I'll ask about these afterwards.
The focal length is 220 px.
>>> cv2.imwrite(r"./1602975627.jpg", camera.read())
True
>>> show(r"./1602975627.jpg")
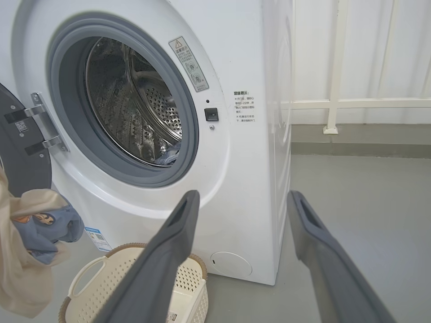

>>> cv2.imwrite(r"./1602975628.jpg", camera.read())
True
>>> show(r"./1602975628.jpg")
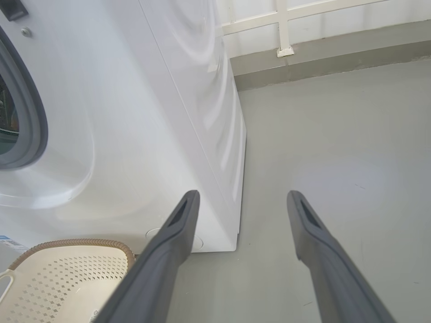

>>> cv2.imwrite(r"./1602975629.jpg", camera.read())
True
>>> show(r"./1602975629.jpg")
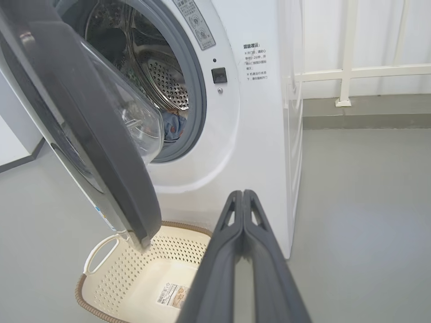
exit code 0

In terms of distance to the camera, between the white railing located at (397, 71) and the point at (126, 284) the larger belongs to the white railing located at (397, 71).
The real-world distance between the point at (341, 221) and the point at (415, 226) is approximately 0.176 meters.
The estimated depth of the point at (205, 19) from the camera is 0.281 meters.
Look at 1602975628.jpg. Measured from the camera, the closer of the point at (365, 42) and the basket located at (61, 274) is the basket located at (61, 274).
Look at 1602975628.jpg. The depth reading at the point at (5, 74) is 0.221 meters.
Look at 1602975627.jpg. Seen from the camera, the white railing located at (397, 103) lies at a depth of 0.891 meters.
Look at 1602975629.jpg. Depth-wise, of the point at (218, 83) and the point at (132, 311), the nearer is the point at (218, 83).
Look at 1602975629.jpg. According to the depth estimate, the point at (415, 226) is 0.504 meters from the camera.
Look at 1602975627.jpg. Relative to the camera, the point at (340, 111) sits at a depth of 1.100 meters.
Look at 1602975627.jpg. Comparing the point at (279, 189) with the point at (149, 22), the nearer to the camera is the point at (149, 22).
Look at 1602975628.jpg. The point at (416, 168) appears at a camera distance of 0.438 meters.
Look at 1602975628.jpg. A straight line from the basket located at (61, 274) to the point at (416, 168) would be 0.780 meters long.
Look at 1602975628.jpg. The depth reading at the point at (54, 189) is 0.359 meters.
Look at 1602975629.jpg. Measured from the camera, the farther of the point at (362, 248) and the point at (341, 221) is the point at (341, 221).
